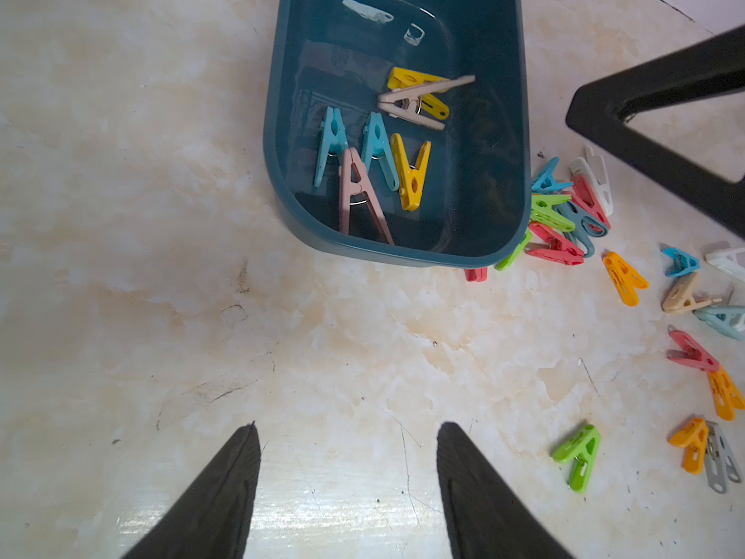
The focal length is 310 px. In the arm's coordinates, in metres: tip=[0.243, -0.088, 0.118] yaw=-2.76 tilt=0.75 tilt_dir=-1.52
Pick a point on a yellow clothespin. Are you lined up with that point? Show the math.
Yellow clothespin: at (410, 173)
Where the gripper would land if lowered straight down: (292, 396)
Gap right in the image ≈ 0.079 m
Gap up in the image ≈ 0.146 m
Image right, in the arm's axes = (cos(yaw), sin(yaw)) = (cos(-2.76), sin(-2.76)) = (-0.928, -0.372)
Image up, in the arm's axes = (-sin(yaw), cos(yaw)) = (0.372, -0.928)
Move = gap right * image right + gap up * image up = 0.079 * (-0.928, -0.372) + 0.146 * (0.372, -0.928) = (-0.019, -0.165) m
Goal = tip + move = (0.243, -0.088) + (-0.019, -0.165) = (0.224, -0.253) m
Length of the move = sqrt((-0.019)^2 + (-0.165)^2) = 0.166 m
Lined up (within 0.02 m)? 0.166 >= 0.02, so no
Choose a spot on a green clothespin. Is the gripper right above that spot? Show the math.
Green clothespin: at (580, 449)
Where the gripper would land if lowered straight down: (292, 396)
Gap right in the image ≈ 0.225 m
Gap up in the image ≈ -0.044 m
Image right, in the arm's axes = (cos(yaw), sin(yaw)) = (cos(-2.76), sin(-2.76)) = (-0.928, -0.372)
Image up, in the arm's axes = (-sin(yaw), cos(yaw)) = (0.372, -0.928)
Move = gap right * image right + gap up * image up = 0.225 * (-0.928, -0.372) + (-0.044) * (0.372, -0.928) = (-0.225, -0.043) m
Goal = tip + move = (0.243, -0.088) + (-0.225, -0.043) = (0.018, -0.131) m
Length of the move = sqrt((-0.225)^2 + (-0.043)^2) = 0.229 m
Lined up (within 0.02 m)? 0.229 >= 0.02, so no
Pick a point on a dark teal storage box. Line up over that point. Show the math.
Dark teal storage box: at (338, 43)
Where the gripper would land if lowered straight down: (292, 396)
Gap right in the image ≈ 0.025 m
Gap up in the image ≈ 0.244 m
Image right, in the arm's axes = (cos(yaw), sin(yaw)) = (cos(-2.76), sin(-2.76)) = (-0.928, -0.372)
Image up, in the arm's axes = (-sin(yaw), cos(yaw)) = (0.372, -0.928)
Move = gap right * image right + gap up * image up = 0.025 * (-0.928, -0.372) + 0.244 * (0.372, -0.928) = (0.068, -0.236) m
Goal = tip + move = (0.243, -0.088) + (0.068, -0.236) = (0.311, -0.324) m
Length of the move = sqrt(0.068^2 + (-0.236)^2) = 0.246 m
Lined up to begin with (within 0.02 m)? 0.246 >= 0.02, so no
